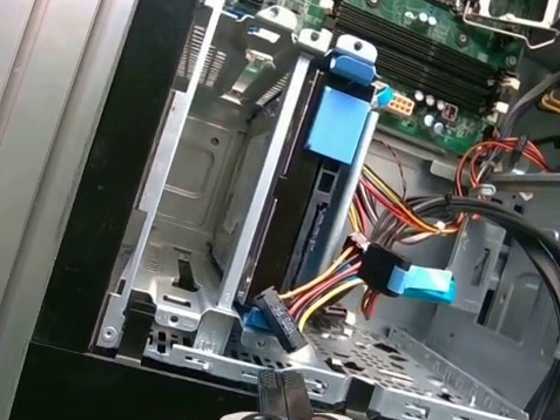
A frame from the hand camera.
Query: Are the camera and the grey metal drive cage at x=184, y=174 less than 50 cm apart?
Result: Yep.
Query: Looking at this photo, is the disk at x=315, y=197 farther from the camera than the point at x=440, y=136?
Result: Nope.
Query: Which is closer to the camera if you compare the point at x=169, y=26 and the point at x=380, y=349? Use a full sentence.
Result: The point at x=169, y=26 and the point at x=380, y=349 differ in depth, and the closer of them is the point at x=169, y=26.
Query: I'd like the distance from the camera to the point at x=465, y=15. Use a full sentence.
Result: The distance between the lens and the point at x=465, y=15 is 34.3 cm.
